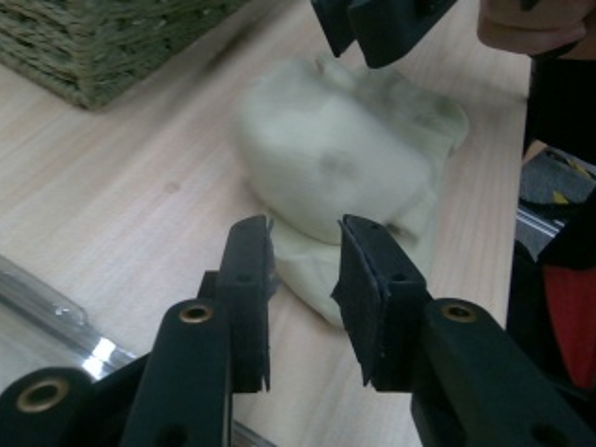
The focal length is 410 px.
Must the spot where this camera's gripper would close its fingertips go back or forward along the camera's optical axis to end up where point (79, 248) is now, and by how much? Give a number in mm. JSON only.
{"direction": "forward", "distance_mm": 24}

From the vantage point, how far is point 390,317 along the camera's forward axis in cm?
6.9

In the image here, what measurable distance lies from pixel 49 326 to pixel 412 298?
111 millimetres

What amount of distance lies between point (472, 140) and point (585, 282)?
13.0cm

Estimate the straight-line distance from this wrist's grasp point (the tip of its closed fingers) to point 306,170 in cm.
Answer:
2.3

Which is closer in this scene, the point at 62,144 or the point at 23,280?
the point at 23,280

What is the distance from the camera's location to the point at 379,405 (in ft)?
0.46

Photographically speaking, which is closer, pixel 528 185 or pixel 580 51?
pixel 580 51

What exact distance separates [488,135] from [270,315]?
19.6 cm

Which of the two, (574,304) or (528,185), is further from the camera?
(528,185)

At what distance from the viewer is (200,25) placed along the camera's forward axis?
0.22 meters

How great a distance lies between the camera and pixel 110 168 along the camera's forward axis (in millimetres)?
160

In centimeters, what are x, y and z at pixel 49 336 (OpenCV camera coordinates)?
(-7.6, 3.5, 11.8)

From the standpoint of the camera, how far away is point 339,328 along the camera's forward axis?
0.15 m

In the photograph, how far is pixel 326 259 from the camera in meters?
0.15

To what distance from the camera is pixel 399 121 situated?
9.05 inches

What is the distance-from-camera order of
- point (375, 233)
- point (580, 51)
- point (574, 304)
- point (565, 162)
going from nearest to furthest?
point (375, 233), point (580, 51), point (574, 304), point (565, 162)

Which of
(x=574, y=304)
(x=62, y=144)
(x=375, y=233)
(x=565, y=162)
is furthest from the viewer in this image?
(x=565, y=162)

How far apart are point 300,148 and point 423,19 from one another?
0.06 meters

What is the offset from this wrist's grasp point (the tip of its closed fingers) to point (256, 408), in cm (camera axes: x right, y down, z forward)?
(-1.4, 5.1, 1.3)

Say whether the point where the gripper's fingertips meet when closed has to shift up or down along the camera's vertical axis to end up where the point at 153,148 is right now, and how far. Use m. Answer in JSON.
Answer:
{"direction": "up", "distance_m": 0.041}

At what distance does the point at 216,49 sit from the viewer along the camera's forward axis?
0.23m

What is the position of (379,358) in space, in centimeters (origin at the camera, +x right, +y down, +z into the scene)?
(1.4, 2.4, 7.2)

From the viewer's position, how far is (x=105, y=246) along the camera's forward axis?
14.1 centimetres

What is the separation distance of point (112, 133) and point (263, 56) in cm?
10.7

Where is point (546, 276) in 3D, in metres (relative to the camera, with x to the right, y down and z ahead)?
(0.172, 0.037, 0.292)

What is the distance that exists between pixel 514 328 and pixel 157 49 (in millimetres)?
264
